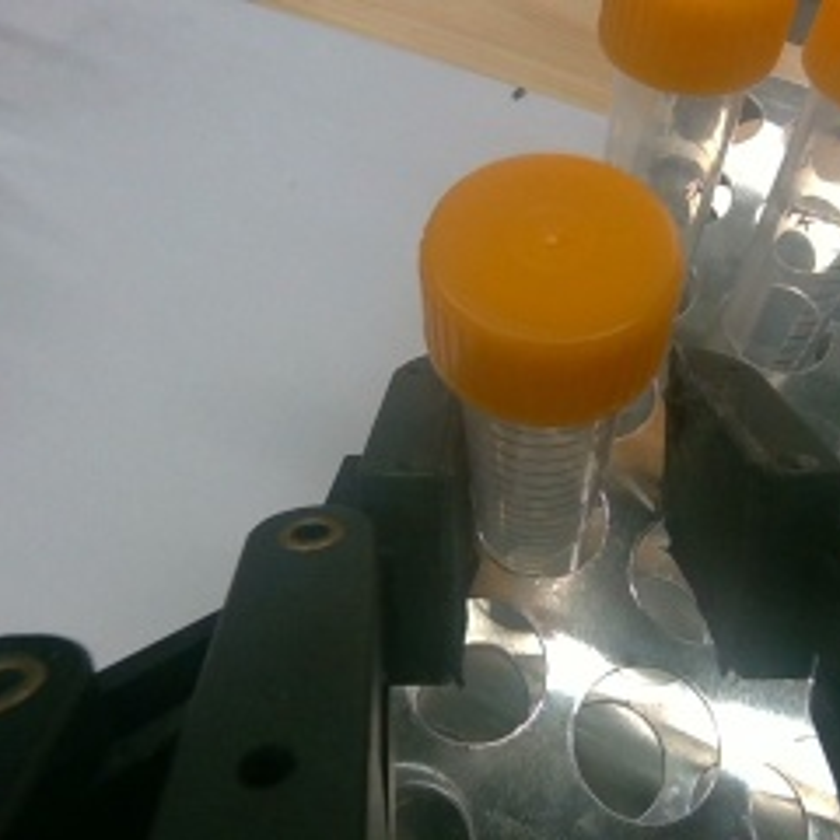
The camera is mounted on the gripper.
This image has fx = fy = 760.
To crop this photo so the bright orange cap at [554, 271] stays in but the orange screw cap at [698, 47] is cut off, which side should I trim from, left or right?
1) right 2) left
1)
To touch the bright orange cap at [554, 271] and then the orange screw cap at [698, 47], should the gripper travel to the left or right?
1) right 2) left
1)
